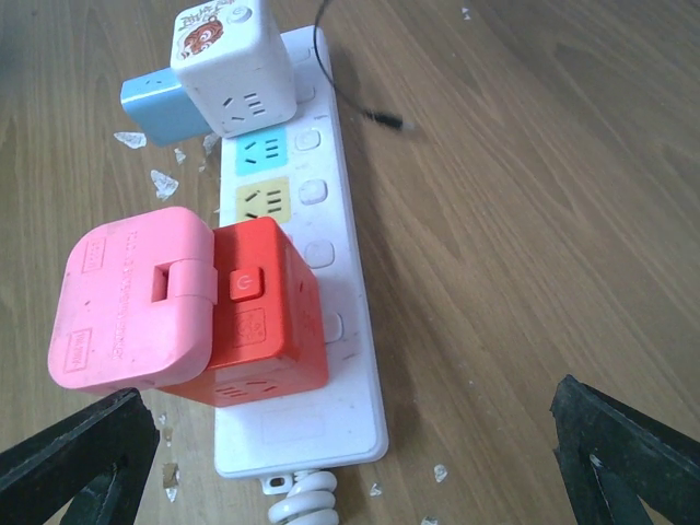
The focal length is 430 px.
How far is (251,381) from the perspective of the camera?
0.167 metres

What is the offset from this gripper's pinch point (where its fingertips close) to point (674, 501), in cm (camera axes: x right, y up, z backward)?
(4.5, -0.1, 3.5)

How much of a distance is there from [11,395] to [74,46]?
35.2 centimetres

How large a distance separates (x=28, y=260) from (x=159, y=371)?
252 millimetres

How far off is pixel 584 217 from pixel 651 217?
34 millimetres

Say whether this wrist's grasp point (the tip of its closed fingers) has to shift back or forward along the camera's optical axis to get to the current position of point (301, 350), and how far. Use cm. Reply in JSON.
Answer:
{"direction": "forward", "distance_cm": 6.7}

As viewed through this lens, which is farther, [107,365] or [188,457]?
[188,457]

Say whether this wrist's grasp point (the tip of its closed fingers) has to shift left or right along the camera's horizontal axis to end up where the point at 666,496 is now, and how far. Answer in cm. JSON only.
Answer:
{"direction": "right", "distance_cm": 4.5}

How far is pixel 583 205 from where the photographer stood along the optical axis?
0.810 ft

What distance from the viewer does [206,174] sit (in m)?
0.314

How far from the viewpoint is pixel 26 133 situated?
0.379m

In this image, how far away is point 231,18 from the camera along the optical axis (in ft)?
0.770

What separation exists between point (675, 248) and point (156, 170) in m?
0.344

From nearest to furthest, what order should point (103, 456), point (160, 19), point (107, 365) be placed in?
1. point (103, 456)
2. point (107, 365)
3. point (160, 19)

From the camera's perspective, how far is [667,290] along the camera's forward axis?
0.218 meters

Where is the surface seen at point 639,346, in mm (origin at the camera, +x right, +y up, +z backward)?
(142, -40, -208)

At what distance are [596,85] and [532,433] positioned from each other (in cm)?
23.0

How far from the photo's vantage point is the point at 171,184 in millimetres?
317

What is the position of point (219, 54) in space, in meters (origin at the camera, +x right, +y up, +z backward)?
(-0.071, 0.113, -0.228)

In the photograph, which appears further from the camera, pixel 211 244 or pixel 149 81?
pixel 149 81

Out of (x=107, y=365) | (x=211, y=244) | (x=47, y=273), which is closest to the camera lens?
(x=107, y=365)

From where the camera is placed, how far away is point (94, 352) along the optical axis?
0.466 ft

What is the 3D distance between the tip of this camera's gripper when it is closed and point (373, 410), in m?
0.100

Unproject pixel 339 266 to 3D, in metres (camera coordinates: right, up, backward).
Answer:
(-0.006, -0.001, -0.225)

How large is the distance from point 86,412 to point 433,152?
0.830 ft

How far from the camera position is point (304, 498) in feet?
0.597

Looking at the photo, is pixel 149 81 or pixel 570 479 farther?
pixel 149 81
